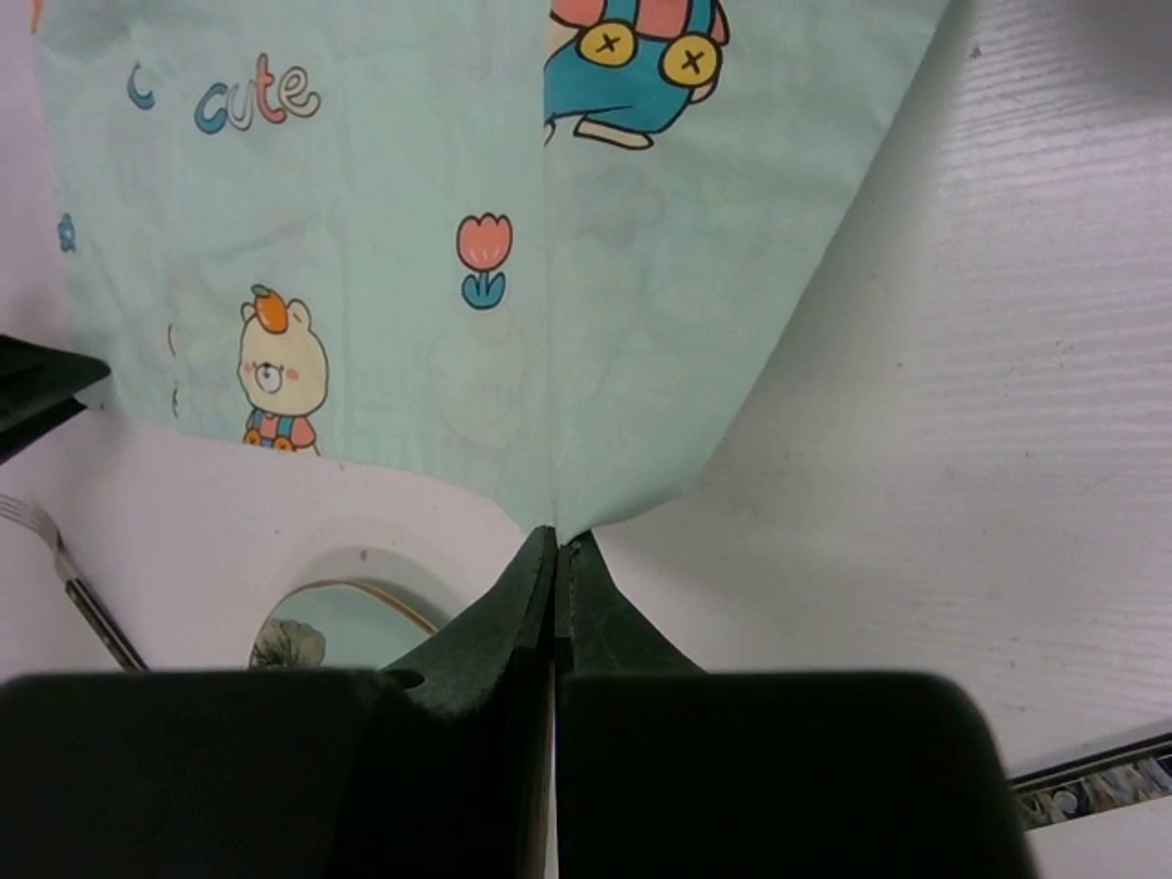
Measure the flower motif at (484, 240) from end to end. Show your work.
Real size ≈ 2.2 cm
Edges: (484, 215), (484, 271)
Size in pixels = 271 − 215 = 56 px
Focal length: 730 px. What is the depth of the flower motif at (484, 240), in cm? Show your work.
Distance from the camera = focal length × real size / size in pixels = 730 × 2.2 / 56 = 28.7 cm
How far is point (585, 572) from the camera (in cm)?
11.3
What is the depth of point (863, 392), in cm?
22.8
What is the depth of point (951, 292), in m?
0.211
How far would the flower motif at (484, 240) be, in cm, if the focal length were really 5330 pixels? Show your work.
Distance from the camera = focal length × real size / size in pixels = 5330 × 2.2 / 56 = 209.4 cm
